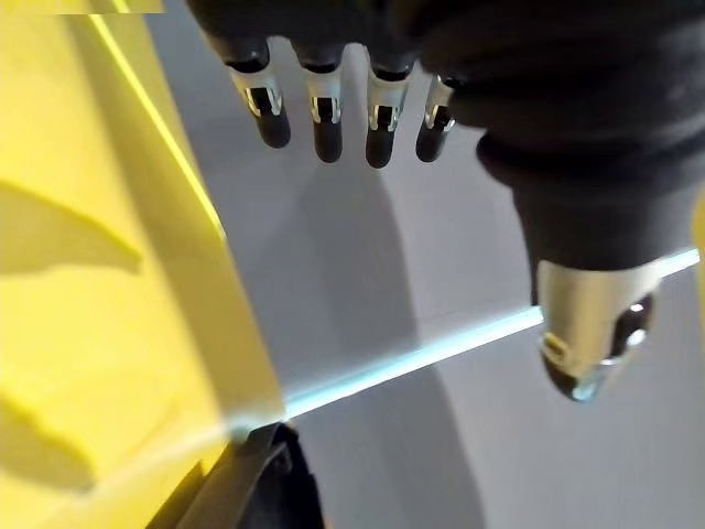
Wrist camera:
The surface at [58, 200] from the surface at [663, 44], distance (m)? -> 0.212m
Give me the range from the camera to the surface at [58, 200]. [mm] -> 148mm
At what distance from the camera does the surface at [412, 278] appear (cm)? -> 74.5cm
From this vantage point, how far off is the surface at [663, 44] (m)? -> 0.078m
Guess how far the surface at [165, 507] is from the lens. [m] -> 0.163m
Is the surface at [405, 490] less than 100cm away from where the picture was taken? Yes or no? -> Yes
